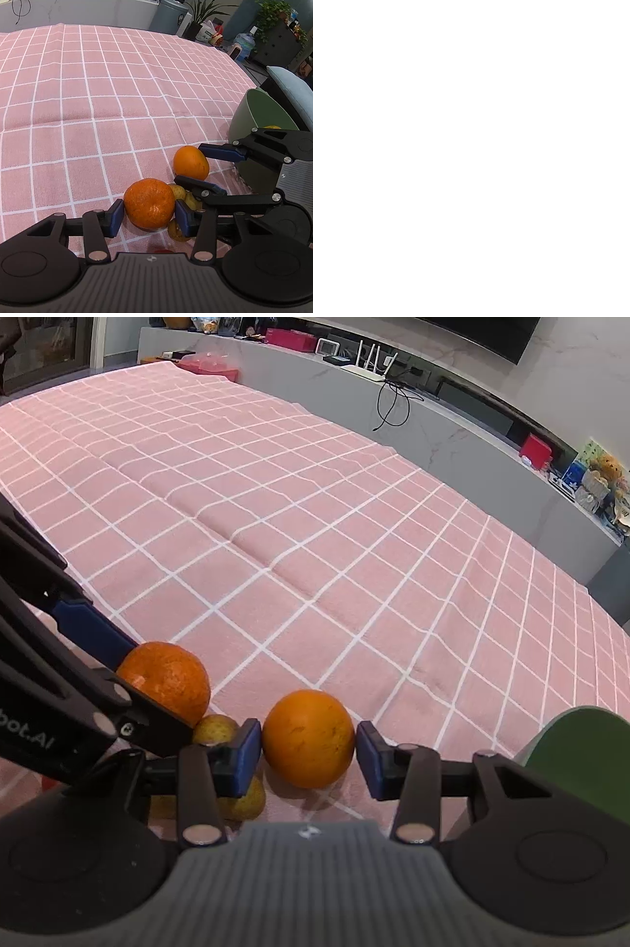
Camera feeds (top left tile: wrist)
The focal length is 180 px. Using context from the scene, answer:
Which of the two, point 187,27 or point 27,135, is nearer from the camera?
point 27,135

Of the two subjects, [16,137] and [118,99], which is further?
[118,99]

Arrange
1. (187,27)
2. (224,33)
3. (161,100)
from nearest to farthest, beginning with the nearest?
(161,100)
(187,27)
(224,33)

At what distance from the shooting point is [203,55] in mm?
404

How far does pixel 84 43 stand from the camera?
0.833 ft

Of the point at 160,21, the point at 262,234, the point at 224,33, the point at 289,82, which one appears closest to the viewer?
the point at 262,234

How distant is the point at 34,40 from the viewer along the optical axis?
0.725ft

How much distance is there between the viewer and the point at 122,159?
0.548 ft

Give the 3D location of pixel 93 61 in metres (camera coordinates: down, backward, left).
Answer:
(-0.144, -0.232, 0.093)

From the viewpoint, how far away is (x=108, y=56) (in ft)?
0.826

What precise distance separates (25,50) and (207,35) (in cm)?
208.7

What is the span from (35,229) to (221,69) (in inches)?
18.29

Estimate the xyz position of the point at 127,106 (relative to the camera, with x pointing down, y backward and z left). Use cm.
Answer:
(-6.0, -20.5, 3.5)

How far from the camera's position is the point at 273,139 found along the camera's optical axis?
141 mm

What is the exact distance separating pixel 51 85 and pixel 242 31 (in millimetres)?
2730

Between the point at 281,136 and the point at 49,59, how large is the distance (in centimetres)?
31.1

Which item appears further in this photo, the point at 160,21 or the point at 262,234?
the point at 160,21

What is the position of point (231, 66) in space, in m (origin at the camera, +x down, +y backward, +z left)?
(-0.264, -0.446, -0.221)

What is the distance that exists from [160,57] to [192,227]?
1.016 ft

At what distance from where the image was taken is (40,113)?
0.515ft

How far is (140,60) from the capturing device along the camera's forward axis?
0.897 ft

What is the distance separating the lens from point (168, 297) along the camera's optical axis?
40 mm

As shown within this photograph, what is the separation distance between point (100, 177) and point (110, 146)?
3.4 cm
